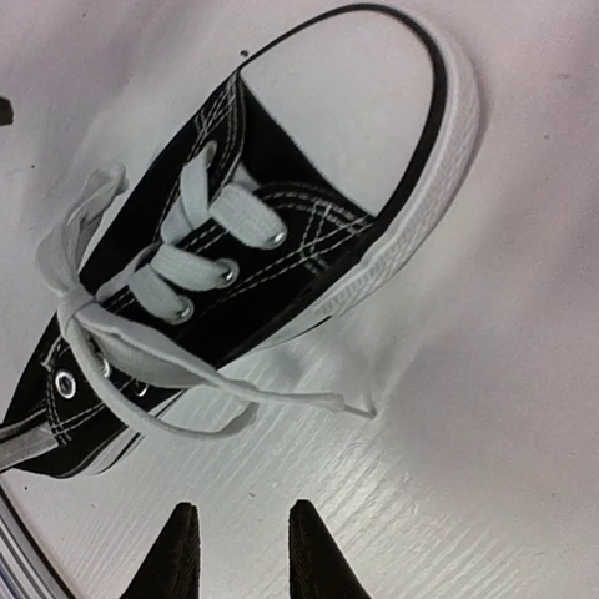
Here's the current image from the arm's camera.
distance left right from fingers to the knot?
Left: 2.0 inches.
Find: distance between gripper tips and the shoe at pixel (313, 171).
About 3.3 inches.
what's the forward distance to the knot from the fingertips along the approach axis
About 1.7 inches.
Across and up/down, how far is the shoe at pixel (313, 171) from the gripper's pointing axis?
Right: 0.6 inches and up: 2.8 inches.
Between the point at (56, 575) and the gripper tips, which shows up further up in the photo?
The gripper tips.
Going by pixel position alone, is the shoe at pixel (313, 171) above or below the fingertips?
Above.
